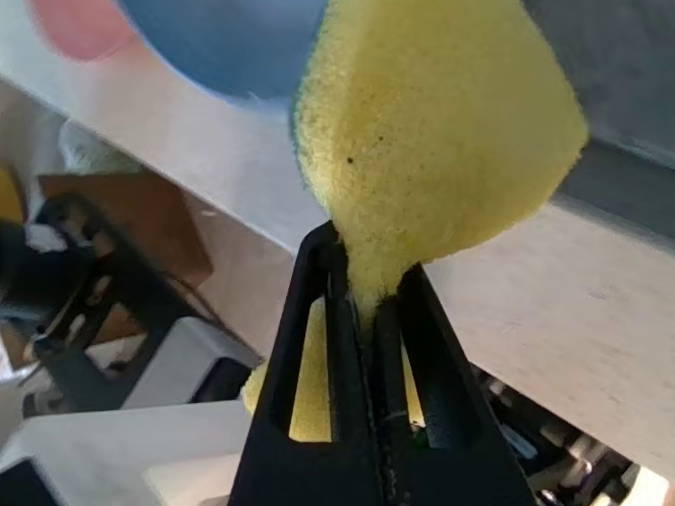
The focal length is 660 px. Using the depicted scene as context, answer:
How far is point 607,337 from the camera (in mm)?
325

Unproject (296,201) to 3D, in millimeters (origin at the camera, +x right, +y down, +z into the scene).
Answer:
(-28, -34, 434)

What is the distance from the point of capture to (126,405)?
0.542 metres

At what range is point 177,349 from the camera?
52.9cm

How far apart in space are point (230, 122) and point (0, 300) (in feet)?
0.846

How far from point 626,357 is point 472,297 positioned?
0.267 ft

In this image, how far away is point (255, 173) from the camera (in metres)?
0.455

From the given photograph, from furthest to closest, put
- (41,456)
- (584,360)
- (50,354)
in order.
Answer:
(50,354) > (584,360) > (41,456)

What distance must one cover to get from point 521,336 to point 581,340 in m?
0.030

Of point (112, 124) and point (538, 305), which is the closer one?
point (538, 305)

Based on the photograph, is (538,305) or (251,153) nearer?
(538,305)

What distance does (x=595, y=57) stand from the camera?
0.514 meters

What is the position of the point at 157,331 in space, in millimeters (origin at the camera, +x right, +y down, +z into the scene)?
(-153, 66, 547)

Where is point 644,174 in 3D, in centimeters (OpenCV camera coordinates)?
(20.3, -5.2, 45.0)

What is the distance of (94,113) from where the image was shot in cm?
56.0

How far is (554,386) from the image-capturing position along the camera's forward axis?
0.342 meters

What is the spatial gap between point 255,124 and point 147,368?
0.230 metres

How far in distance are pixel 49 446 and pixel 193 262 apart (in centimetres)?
148.3

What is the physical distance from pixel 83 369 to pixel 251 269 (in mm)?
1115

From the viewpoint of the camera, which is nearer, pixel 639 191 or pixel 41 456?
pixel 41 456

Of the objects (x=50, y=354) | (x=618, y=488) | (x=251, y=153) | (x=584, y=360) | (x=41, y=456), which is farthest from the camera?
(x=618, y=488)

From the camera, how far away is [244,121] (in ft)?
1.489

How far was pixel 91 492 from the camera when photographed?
0.892 ft
